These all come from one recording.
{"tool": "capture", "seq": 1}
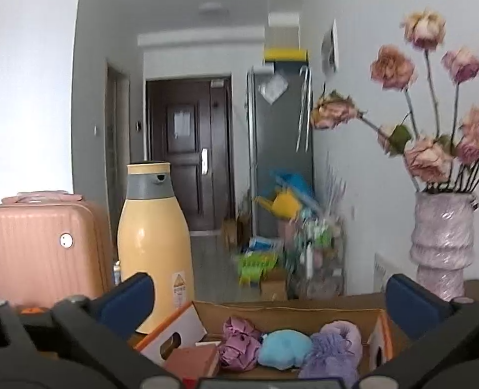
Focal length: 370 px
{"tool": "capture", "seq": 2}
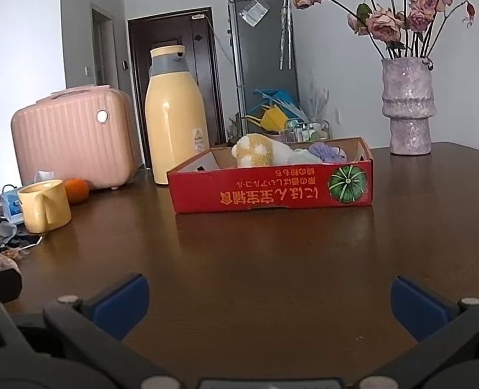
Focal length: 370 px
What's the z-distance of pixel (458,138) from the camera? 0.94 meters
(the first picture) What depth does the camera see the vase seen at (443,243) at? 0.62 meters
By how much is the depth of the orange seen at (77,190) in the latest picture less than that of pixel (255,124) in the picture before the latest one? 2.47 meters
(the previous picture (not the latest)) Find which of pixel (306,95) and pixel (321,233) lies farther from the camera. pixel (306,95)
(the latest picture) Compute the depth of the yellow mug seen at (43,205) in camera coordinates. 0.58 meters
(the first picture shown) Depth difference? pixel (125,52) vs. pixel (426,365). 3.97 meters
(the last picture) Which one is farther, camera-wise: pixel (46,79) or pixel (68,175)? pixel (46,79)
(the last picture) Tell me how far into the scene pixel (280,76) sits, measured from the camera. 3.31 meters
